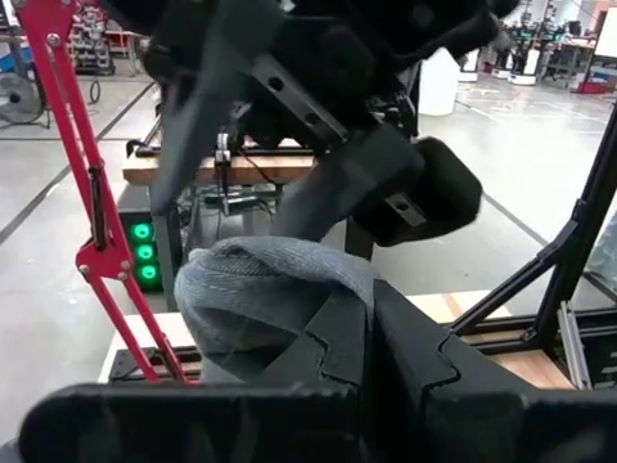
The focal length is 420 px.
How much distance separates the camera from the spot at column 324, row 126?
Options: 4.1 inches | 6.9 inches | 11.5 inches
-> 6.9 inches
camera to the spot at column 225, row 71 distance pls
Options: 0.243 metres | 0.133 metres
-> 0.133 metres
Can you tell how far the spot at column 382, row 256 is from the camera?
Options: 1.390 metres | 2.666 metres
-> 2.666 metres
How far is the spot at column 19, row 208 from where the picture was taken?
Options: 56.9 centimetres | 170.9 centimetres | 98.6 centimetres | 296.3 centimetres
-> 296.3 centimetres
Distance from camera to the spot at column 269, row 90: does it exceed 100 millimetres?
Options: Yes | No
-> Yes
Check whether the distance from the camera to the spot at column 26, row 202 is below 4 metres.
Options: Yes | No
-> Yes
